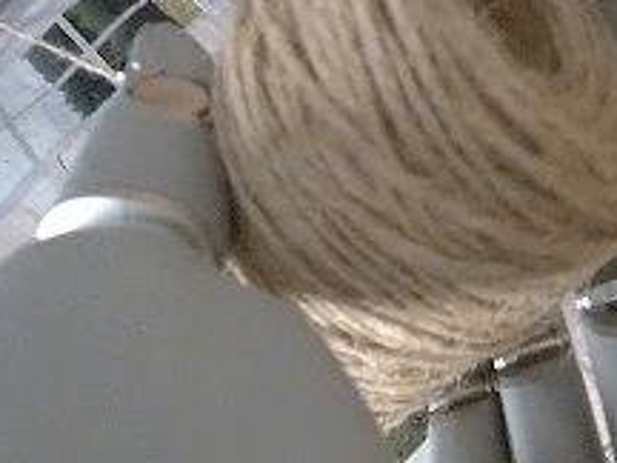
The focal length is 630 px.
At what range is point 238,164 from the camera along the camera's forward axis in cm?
9.2

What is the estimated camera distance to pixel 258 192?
90 millimetres

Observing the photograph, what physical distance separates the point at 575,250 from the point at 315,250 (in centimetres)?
3.6

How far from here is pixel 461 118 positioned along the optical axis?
0.078 metres

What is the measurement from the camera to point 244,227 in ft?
0.304

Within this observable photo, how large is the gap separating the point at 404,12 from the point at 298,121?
0.059 feet

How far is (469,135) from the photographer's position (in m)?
0.078

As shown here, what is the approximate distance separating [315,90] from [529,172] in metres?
0.029

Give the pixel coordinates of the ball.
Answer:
[429, 84]

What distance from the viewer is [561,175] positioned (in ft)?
0.260

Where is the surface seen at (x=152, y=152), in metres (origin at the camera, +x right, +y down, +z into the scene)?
(-0.019, -0.009, 0.090)

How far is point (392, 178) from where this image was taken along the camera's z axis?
82 millimetres

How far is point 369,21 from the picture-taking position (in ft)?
0.268

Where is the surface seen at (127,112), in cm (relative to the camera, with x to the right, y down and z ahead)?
(-2.3, -1.4, 9.6)

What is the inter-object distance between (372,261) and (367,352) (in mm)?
15

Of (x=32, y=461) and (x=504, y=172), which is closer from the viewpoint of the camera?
(x=32, y=461)
